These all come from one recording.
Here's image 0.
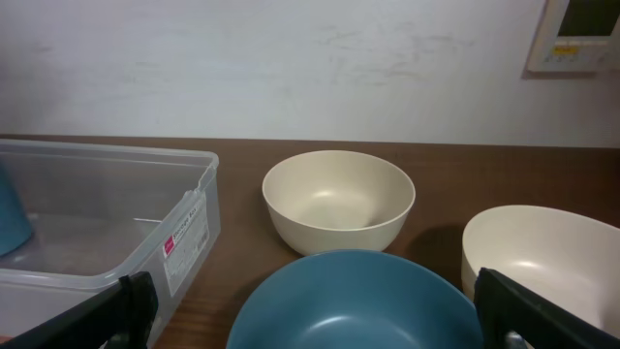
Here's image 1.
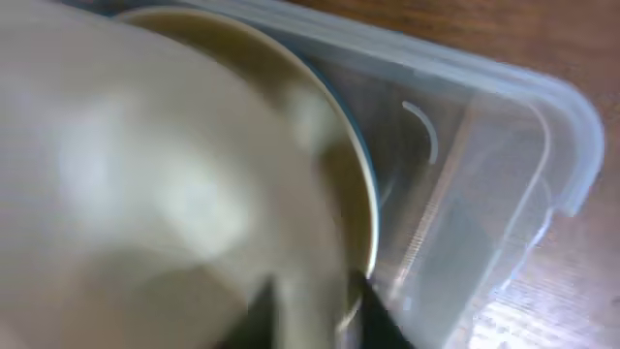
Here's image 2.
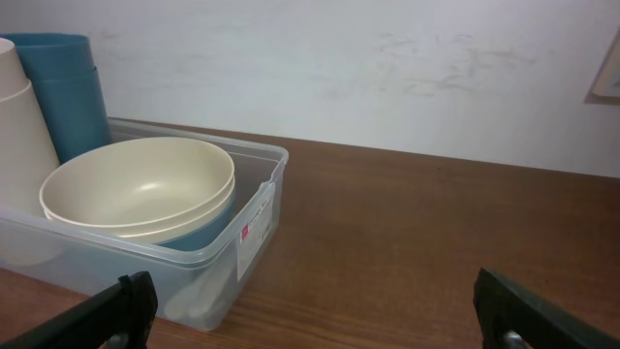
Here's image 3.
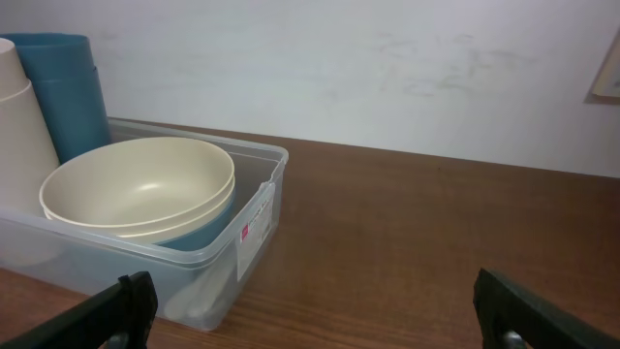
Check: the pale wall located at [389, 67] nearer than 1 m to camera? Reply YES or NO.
YES

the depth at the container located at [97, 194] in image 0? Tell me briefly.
It's about 0.387 m away.

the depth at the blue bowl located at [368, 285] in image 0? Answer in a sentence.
The camera is 0.261 m from the blue bowl located at [368, 285] in image 0.

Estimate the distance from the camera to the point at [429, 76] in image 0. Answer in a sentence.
The camera is 0.567 m from the point at [429, 76] in image 0.

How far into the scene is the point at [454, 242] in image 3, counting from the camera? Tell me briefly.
Close to 0.384 m.

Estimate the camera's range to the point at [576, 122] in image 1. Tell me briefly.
I'd say 0.157 m.

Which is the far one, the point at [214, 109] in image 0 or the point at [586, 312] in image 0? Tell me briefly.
It would be the point at [214, 109] in image 0.

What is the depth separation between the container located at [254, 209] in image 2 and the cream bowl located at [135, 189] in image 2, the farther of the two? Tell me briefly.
It's 0.106 m deeper.

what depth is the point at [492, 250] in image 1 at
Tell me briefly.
Estimated at 0.185 m.

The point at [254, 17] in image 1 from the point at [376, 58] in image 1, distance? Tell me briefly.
I'd say 0.079 m.

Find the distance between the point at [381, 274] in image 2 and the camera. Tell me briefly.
Its depth is about 0.333 m.

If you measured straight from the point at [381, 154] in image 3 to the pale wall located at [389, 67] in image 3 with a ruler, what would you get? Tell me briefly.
It's about 0.158 m.

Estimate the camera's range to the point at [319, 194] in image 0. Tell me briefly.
It's roughly 0.437 m from the lens.

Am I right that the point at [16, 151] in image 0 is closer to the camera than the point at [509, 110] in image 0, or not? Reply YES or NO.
YES

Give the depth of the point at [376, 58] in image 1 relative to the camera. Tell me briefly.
0.177 m from the camera.

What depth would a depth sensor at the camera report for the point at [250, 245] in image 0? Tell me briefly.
Maybe 0.365 m.

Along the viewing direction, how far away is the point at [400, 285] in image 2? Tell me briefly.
Looks like 0.321 m.

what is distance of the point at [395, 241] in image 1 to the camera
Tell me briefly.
Looks like 0.201 m.

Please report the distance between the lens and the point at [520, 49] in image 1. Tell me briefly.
0.157 m, roughly.

